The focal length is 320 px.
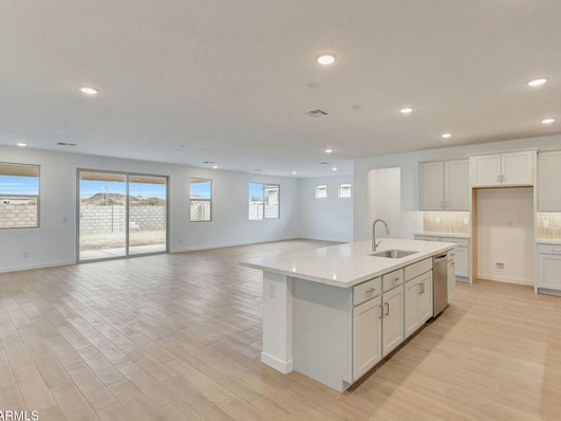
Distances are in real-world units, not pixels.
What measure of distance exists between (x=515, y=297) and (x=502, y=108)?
2893 millimetres

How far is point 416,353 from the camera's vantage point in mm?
2932

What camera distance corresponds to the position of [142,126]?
195 inches

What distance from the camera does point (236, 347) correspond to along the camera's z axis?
3.18m

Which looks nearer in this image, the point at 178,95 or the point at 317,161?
the point at 178,95

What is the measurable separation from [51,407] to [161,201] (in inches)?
295

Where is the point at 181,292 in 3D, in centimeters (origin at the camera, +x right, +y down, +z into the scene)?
(-159, 133, 524)

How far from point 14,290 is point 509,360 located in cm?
699

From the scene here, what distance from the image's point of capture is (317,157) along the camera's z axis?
7.55m

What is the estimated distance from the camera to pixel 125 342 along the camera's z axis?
11.0ft

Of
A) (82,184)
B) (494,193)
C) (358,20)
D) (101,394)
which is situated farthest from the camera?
(82,184)

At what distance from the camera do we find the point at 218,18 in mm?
2059

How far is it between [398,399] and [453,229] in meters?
4.68

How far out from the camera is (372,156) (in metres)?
7.26

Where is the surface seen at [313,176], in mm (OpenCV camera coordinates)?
(1303, -1330, 12243)

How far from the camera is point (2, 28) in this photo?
2.29 meters

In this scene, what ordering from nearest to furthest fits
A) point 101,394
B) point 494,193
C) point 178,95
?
1. point 101,394
2. point 178,95
3. point 494,193

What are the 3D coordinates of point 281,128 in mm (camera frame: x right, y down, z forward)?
(29, -1256, 4871)

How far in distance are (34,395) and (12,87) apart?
2.94 metres

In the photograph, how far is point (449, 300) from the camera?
168 inches

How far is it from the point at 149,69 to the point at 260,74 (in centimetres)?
97

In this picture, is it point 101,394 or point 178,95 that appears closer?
point 101,394

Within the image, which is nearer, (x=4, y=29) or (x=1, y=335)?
(x=4, y=29)
